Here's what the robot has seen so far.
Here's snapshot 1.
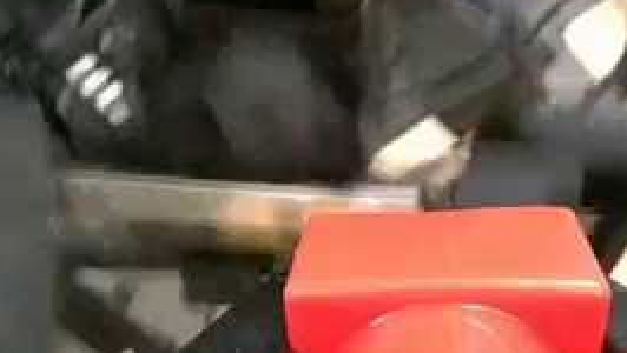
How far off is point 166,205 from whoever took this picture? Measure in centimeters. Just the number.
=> 15.5
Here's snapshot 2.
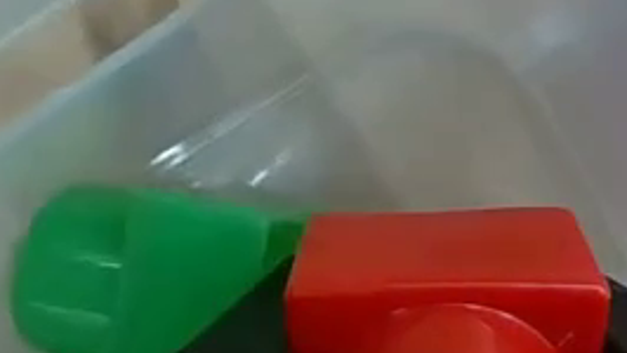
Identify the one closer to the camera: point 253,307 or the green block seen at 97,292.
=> point 253,307
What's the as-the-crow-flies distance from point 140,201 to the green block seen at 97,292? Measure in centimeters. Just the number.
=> 1.7
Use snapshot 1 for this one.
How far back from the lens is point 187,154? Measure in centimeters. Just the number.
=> 15.6
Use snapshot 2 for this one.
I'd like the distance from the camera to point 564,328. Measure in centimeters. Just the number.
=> 7.7
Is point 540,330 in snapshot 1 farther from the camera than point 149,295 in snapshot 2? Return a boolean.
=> false
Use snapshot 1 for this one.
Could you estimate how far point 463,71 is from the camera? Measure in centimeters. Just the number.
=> 15.9
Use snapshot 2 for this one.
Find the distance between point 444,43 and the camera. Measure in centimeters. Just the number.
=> 13.1
